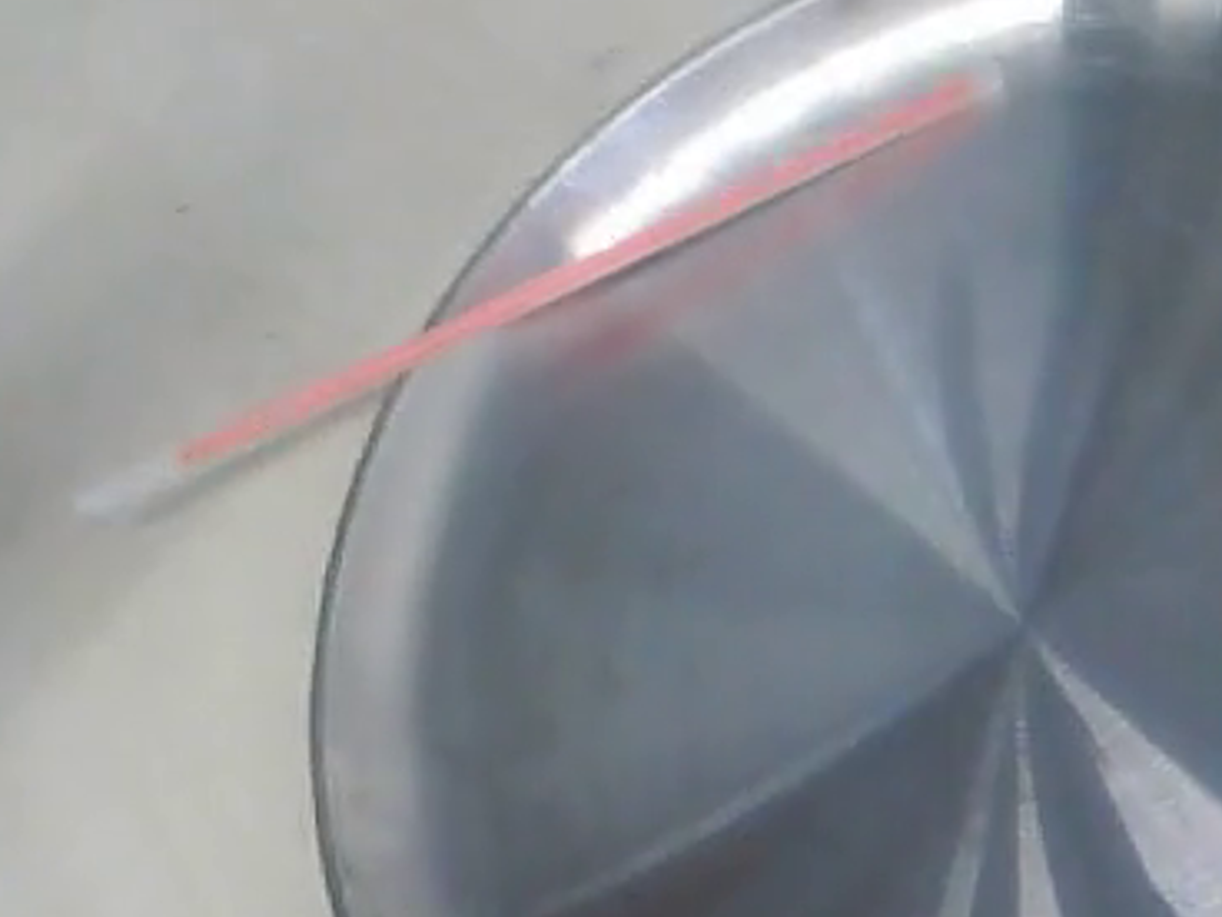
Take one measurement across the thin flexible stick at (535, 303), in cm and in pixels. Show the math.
Physical size ≈ 20.8 cm
Opposite edges: (88, 515), (977, 96)
Size in the image = √((977 − 88)² + (515 − 96)²) = 983 px
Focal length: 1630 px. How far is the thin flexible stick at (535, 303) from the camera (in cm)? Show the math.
Depth = focal length × physical size ÷ size in the image = 1630 × 20.8 ÷ 983 = 34.5 cm
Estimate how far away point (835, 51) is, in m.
0.32
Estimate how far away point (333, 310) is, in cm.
35.8
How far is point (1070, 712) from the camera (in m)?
0.27
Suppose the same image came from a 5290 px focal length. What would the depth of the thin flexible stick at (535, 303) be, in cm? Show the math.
Depth = focal length × physical size ÷ size in the image = 5290 × 20.8 ÷ 983 = 111.9 cm
